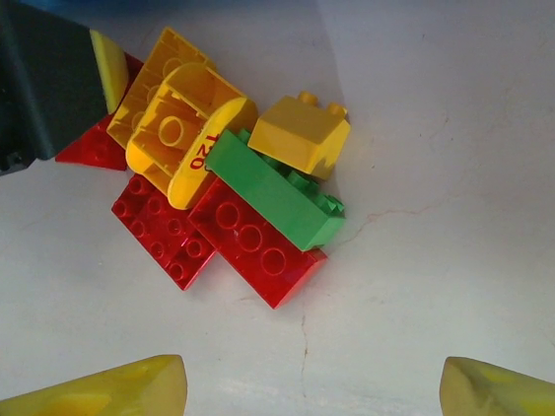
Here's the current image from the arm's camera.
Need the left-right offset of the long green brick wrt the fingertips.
The left/right gap between the gripper fingers and the long green brick measures 3 millimeters to the left.
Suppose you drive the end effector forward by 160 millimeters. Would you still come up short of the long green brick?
No
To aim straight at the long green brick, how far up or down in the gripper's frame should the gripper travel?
The tool-frame vertical offset from the gripper line to the long green brick comes out to 6 millimeters up.
